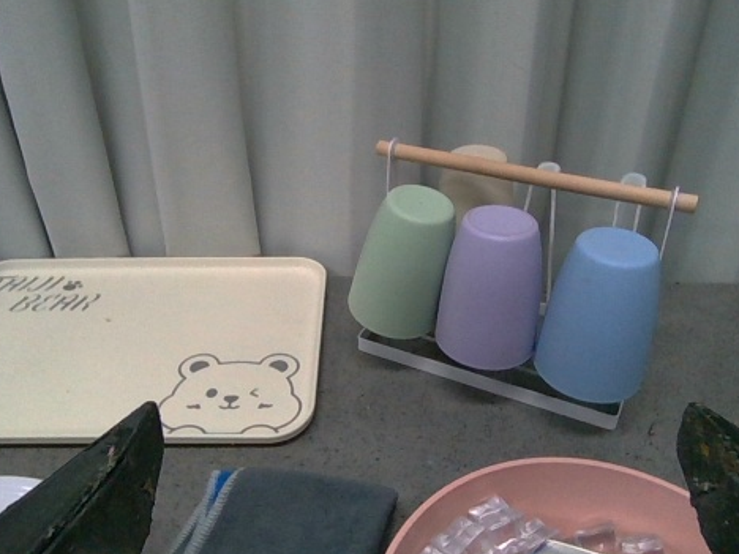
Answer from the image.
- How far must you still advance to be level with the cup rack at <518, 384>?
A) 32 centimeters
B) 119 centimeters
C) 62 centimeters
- A
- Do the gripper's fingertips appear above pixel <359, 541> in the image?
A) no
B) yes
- B
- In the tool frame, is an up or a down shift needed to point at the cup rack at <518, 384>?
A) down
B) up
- A
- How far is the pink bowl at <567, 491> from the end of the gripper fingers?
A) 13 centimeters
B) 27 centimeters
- B
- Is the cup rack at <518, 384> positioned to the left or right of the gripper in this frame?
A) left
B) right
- B
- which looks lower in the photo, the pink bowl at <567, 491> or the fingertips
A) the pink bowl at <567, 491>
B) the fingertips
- A
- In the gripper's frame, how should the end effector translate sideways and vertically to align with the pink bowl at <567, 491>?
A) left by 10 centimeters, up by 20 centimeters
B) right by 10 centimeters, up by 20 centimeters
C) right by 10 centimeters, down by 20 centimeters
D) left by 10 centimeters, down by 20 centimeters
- C
